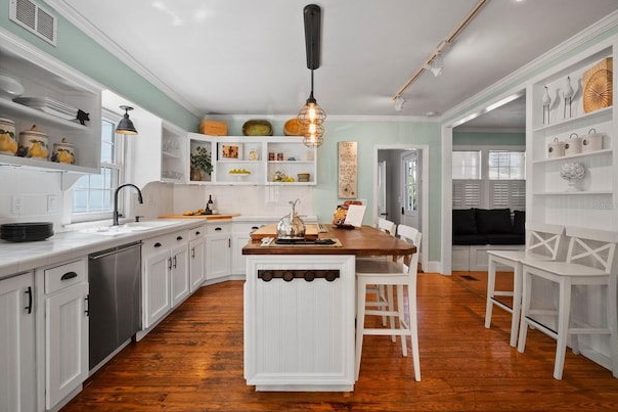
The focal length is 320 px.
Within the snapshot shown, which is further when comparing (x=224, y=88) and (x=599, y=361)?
(x=224, y=88)

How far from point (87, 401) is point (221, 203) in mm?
3547

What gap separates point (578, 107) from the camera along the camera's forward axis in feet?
8.93

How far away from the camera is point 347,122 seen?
527 cm

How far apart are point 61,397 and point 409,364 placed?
2.21 m

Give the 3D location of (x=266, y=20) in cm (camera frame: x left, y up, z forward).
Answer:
(33, 143, 246)

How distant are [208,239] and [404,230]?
2.81 meters

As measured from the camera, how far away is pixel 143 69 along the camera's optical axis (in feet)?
10.8

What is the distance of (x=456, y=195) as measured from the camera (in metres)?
5.91

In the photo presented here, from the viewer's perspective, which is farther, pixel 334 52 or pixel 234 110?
pixel 234 110

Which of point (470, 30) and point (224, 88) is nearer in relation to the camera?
point (470, 30)

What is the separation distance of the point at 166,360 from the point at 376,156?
4.14 m

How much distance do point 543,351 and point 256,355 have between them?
7.67ft

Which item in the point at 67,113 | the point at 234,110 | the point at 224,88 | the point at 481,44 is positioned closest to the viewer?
the point at 67,113

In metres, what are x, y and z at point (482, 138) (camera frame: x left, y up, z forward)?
(-3.18, 1.24, 5.88)

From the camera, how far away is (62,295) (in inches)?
68.6

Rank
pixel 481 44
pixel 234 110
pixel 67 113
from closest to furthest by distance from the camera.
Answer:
pixel 67 113, pixel 481 44, pixel 234 110

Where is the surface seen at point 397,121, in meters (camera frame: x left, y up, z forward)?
(-1.46, 1.41, 5.30)

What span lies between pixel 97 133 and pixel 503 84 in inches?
162

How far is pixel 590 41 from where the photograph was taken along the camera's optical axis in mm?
2571

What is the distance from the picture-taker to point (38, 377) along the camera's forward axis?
1.60 metres

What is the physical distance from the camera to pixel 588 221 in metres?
2.61

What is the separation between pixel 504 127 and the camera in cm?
580
